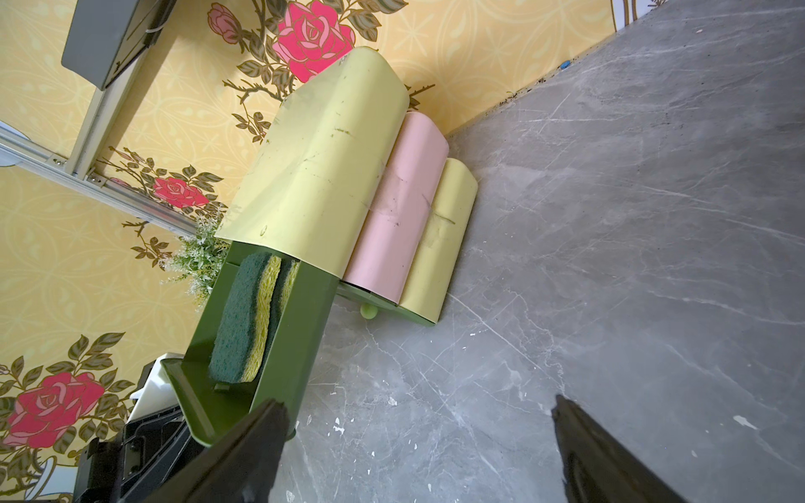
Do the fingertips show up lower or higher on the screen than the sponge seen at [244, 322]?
lower
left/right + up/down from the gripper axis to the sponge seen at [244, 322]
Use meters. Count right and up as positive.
-0.175, -0.103
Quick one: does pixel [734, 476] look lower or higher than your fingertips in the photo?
lower
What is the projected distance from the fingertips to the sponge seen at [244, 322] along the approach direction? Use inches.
6.6
